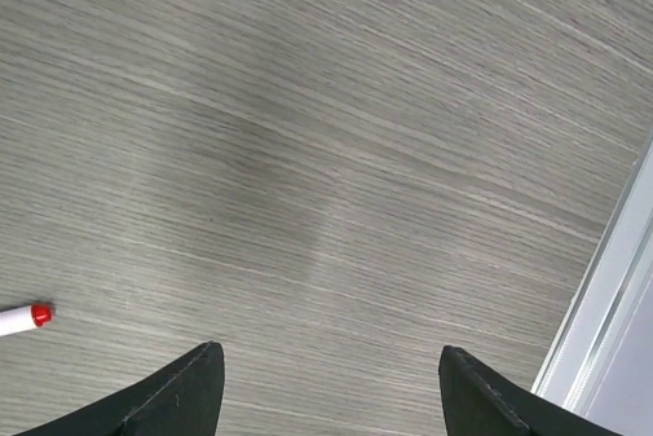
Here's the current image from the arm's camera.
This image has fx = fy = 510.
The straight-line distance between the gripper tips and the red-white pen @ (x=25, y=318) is 5.6 in.
